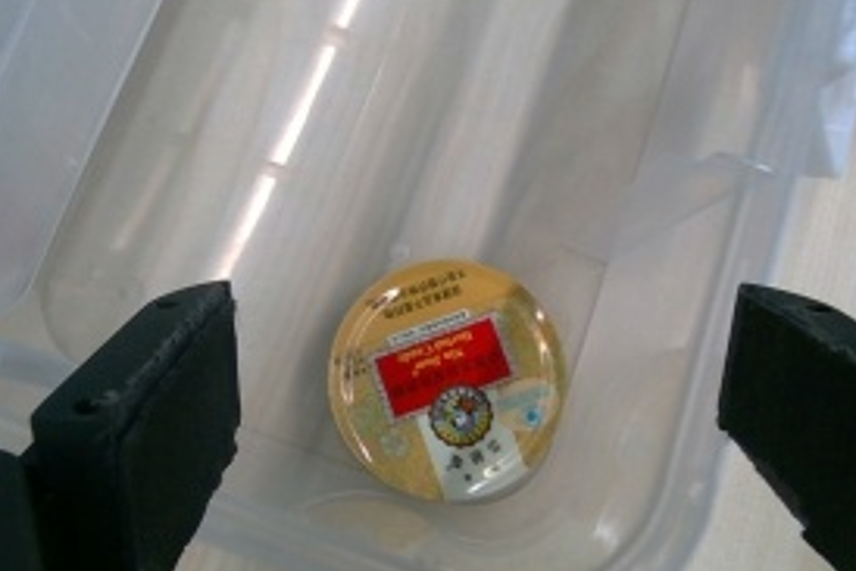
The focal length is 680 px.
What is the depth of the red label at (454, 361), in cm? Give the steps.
Physical size ≈ 3.6 cm
Endpoints: (386, 387), (500, 345)
Size in the image = √((500 - 386)² + (387 - 345)²) = 121 px
Depth = focal length × physical size / size in the image = 680 × 3.6 / 121 = 20.2 cm
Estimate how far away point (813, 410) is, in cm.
8.2
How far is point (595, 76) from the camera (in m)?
0.244
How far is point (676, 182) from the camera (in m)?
0.239
